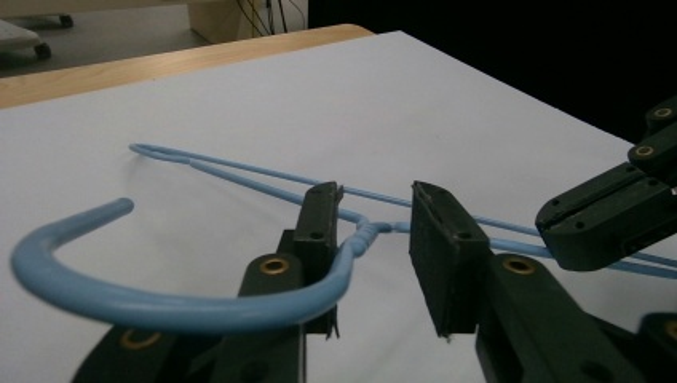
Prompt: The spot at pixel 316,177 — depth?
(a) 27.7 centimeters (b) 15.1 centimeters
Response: a

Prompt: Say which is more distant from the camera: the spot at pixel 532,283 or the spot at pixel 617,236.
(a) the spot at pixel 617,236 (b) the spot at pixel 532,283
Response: a

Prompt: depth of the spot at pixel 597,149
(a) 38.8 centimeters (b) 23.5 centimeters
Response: a

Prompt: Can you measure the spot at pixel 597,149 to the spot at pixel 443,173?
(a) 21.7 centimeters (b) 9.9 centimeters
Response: a

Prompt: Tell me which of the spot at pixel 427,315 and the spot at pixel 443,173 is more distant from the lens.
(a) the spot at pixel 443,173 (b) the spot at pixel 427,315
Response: a

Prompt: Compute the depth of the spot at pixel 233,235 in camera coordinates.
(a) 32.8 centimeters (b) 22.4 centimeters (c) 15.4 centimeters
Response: b

